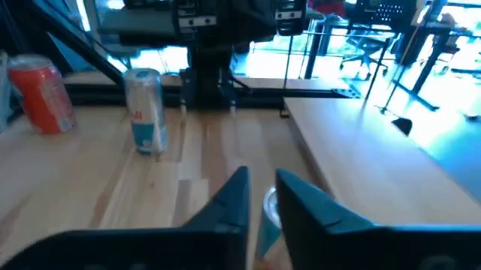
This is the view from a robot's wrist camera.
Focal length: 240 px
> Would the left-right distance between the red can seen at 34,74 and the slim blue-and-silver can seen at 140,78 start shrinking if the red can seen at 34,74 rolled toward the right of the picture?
Yes.
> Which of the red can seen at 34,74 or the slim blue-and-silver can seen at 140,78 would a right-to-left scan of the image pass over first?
The slim blue-and-silver can.
